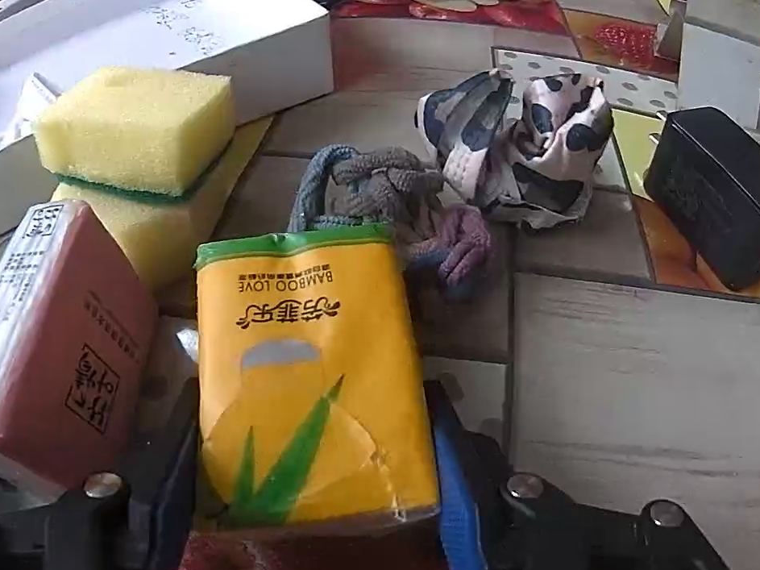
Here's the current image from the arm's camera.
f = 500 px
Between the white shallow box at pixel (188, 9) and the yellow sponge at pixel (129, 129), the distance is 10.2 in.
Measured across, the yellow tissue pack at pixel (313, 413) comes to 1.9 in.
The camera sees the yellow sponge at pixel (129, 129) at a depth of 5.4 in.
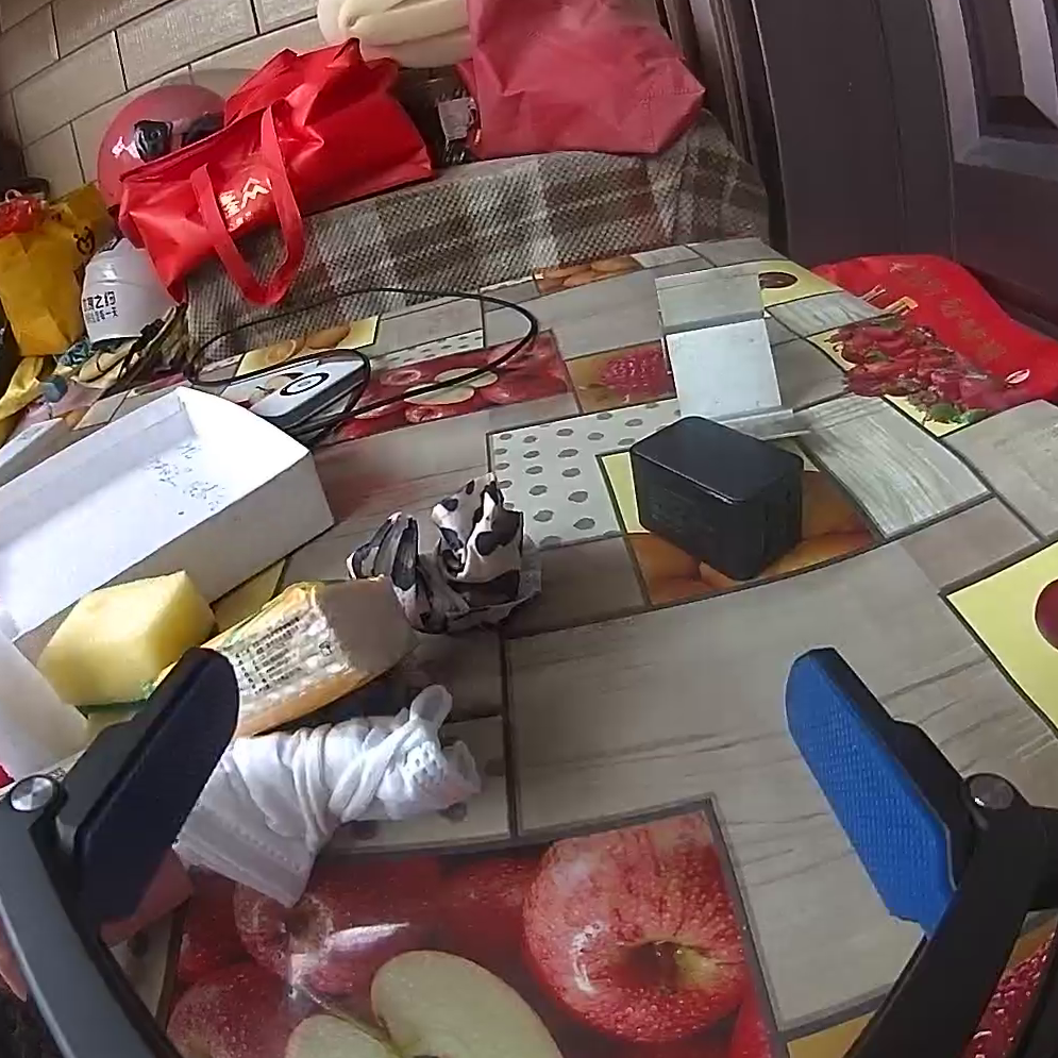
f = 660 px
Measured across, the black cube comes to 2.0 in.
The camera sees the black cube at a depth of 8.8 in.
